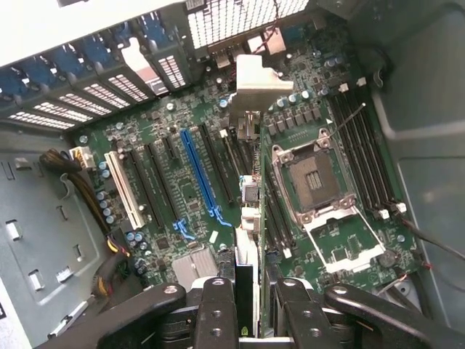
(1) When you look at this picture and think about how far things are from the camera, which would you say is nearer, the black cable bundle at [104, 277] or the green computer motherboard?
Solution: The black cable bundle is closest.
